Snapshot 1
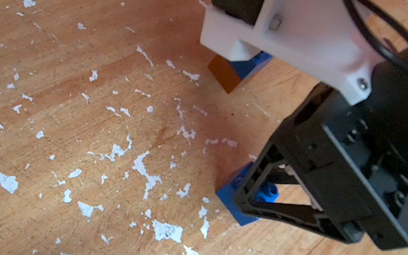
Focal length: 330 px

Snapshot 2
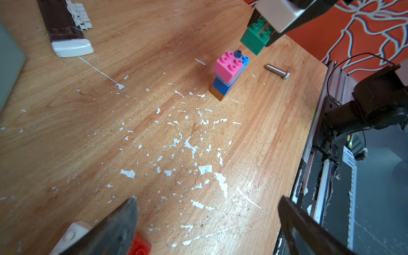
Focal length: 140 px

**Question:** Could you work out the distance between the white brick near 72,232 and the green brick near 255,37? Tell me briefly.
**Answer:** Just about 27.0 centimeters.

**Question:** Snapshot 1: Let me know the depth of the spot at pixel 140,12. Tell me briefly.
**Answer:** Roughly 30.5 centimeters from the viewpoint.

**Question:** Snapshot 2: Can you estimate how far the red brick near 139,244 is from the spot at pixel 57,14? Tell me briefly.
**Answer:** Straight line: 37.4 centimeters.

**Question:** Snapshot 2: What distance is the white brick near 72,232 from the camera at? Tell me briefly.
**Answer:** Estimated at 14.5 centimeters.

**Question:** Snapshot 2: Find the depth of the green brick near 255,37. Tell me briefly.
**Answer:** Roughly 15.8 centimeters from the viewpoint.

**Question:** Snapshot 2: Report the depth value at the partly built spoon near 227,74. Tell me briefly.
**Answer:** That's 21.7 centimeters.

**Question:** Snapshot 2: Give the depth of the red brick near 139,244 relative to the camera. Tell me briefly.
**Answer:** It's 15.5 centimeters away.

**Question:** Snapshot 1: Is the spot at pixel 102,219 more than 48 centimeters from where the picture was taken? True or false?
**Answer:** false

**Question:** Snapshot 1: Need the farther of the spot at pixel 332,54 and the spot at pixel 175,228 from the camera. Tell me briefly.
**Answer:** I'd go with the spot at pixel 175,228.

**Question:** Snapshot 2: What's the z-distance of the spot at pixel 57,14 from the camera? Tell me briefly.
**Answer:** It's about 25.4 centimeters away.

